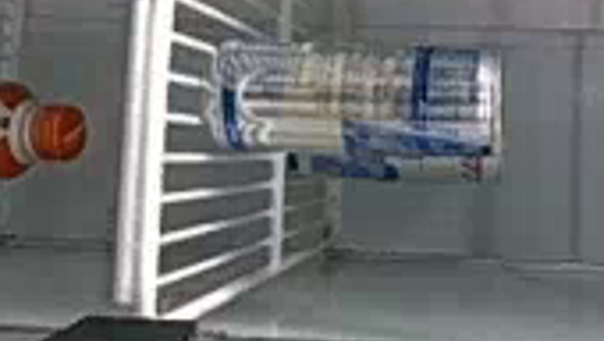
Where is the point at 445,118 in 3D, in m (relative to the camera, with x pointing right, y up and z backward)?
(0.065, 0.023, -0.343)

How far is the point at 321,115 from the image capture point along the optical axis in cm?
35.6

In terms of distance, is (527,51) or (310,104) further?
(527,51)

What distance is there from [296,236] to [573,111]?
0.242 metres

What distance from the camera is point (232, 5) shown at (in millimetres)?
421

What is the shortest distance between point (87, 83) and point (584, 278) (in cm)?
44.0

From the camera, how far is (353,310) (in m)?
0.428

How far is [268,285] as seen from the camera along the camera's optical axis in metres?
0.493

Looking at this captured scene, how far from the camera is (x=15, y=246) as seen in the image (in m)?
0.663

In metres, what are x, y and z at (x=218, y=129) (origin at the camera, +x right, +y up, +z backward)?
(-0.036, 0.019, -0.371)

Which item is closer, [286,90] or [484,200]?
[286,90]

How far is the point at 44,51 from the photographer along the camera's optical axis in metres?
0.711

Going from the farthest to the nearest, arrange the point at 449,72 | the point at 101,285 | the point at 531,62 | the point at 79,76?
the point at 79,76, the point at 531,62, the point at 101,285, the point at 449,72

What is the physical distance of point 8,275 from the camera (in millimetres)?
537

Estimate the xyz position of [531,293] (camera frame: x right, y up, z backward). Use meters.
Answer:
(0.146, -0.080, -0.486)

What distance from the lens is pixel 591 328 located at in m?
0.386

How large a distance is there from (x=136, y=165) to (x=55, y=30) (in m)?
0.426

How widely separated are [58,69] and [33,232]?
0.138m

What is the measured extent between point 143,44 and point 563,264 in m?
0.385

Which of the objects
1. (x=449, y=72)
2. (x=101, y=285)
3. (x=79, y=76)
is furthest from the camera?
(x=79, y=76)

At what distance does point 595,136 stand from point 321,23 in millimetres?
240

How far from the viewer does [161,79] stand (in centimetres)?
32.3

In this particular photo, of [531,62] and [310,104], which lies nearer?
[310,104]
